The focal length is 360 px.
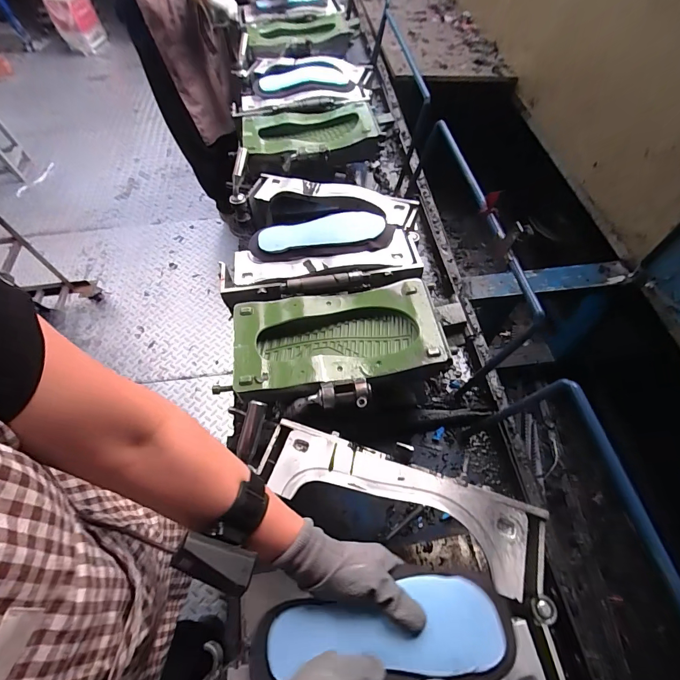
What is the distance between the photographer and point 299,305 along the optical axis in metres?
0.63

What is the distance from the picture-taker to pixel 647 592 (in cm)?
109.9

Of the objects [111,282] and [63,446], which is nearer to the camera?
[63,446]

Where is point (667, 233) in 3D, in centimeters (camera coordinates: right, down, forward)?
(78.5, -25.5, 87.5)

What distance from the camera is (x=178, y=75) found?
1.39m

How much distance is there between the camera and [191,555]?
1.030ft

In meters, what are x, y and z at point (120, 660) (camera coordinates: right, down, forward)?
(-0.186, 0.271, 0.302)

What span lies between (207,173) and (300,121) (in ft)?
3.06

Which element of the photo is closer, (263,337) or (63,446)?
(63,446)

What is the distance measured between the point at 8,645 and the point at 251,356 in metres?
0.41

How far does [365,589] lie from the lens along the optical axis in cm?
36.4

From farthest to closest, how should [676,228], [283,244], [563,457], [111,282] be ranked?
[111,282], [563,457], [676,228], [283,244]

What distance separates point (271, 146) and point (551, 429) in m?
1.32

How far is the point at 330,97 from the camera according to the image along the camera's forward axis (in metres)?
0.97

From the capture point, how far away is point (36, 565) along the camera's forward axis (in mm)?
208

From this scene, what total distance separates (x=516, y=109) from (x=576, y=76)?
19.6cm

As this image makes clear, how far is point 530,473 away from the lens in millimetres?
640

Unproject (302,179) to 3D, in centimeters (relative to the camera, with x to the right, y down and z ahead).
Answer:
(-8.5, -36.2, 82.1)

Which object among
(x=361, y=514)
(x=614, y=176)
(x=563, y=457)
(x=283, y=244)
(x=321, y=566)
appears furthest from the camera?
(x=563, y=457)

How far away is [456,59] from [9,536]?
182.0 cm

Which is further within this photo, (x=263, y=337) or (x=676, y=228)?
(x=676, y=228)

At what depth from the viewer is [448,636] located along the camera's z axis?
0.37 meters

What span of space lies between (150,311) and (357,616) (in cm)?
164.7
